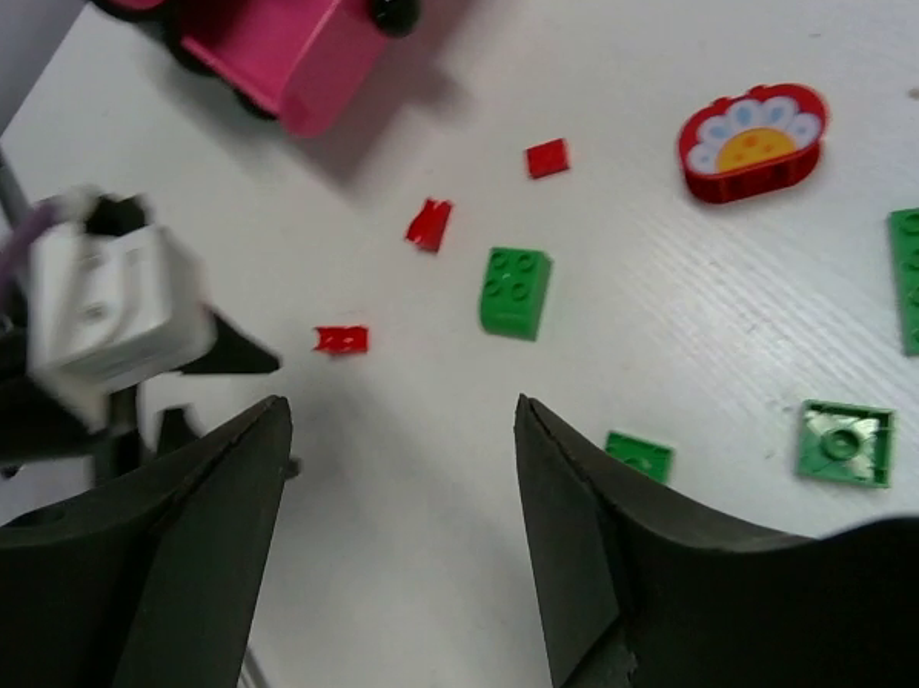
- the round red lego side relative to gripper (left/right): right
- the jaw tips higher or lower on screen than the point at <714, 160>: lower
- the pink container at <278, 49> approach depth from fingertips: 31.0 centimeters
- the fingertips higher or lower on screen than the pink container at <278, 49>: lower
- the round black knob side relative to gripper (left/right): left
